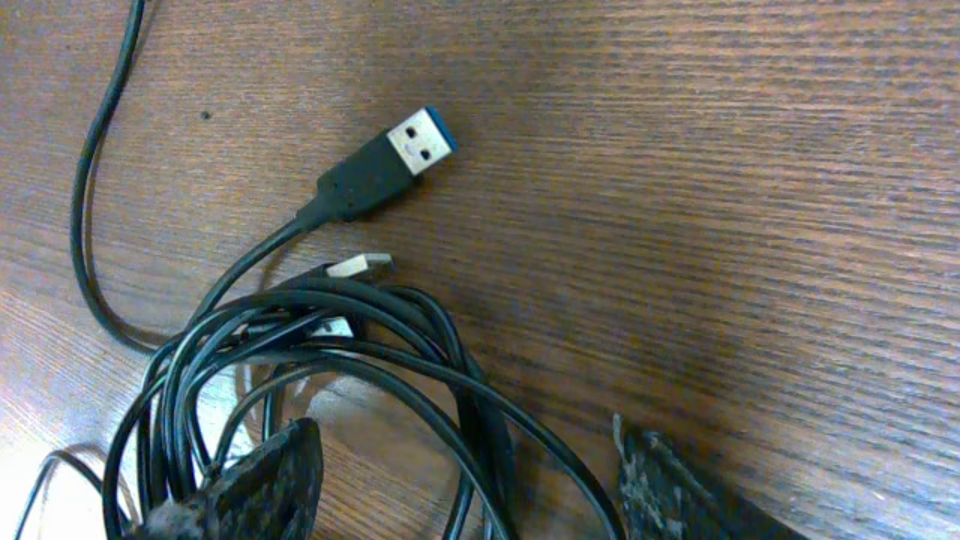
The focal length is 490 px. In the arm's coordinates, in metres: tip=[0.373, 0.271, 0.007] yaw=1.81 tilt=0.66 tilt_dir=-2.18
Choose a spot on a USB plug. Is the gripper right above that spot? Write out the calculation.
USB plug: pixel (371, 177)
Going straight down, the gripper lands at: (494, 435)
Gap right in the picture ≈ -0.035 m
Gap up in the picture ≈ 0.059 m
Picture right, in the arm's axes = (cos(yaw), sin(yaw)) = (cos(1.81), sin(1.81)) = (-0.237, 0.972)
Picture up, in the arm's axes = (-sin(yaw), cos(yaw)) = (-0.972, -0.237)
Move = gap right × picture right + gap up × picture up = -0.035 × (-0.237, 0.972) + 0.059 × (-0.972, -0.237) = (-0.049, -0.048) m
Goal = tip + move = (0.373, 0.271) + (-0.049, -0.048) = (0.324, 0.223) m
Distance to move = √((-0.049)² + (-0.048)²) = 0.069 m
Lined up (within 0.02 m)? 0.069 ≥ 0.02, so no
